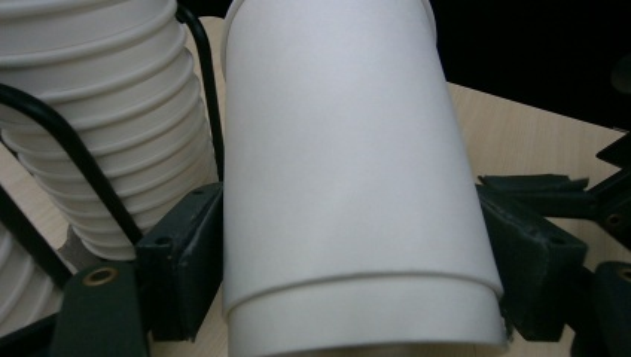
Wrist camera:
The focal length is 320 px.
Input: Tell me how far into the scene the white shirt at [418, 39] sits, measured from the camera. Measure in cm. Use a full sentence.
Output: The camera can't see the white shirt from here.
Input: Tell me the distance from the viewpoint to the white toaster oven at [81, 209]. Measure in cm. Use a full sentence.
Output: There isn't a white toaster oven in this view.
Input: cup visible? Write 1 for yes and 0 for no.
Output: 1
